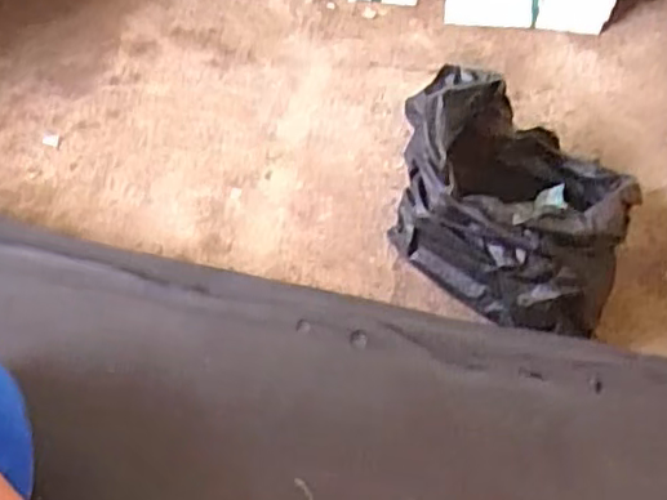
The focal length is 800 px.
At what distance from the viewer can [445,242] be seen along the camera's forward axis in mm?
544

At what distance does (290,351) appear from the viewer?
0.512 metres

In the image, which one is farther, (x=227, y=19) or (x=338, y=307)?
(x=227, y=19)

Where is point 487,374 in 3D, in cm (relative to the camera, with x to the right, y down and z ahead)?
(9.4, 7.6, 49.6)

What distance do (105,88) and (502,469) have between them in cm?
48.7

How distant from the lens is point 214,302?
0.528m

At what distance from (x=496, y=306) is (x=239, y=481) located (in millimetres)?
211

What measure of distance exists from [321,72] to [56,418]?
39.9 cm

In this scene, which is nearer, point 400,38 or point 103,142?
point 103,142

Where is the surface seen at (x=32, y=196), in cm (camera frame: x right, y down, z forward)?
(-25.0, -4.5, 66.9)

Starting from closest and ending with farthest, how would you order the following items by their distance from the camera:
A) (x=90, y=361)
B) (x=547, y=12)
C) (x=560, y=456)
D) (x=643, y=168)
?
(x=560, y=456)
(x=90, y=361)
(x=643, y=168)
(x=547, y=12)

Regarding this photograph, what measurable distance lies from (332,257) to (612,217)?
21.3 cm

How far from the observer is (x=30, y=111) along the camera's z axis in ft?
2.353

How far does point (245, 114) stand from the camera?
2.368ft

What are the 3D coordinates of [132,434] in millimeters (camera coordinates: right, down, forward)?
(-122, 112, 493)

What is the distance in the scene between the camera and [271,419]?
494mm

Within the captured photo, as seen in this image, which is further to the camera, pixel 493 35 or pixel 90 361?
pixel 493 35

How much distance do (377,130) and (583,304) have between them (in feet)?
0.828

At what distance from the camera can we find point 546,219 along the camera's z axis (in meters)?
0.495

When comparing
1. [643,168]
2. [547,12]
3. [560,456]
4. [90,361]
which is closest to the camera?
[560,456]

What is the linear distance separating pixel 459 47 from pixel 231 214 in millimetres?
274

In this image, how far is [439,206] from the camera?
51.9 centimetres

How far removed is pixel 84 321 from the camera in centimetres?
52.6
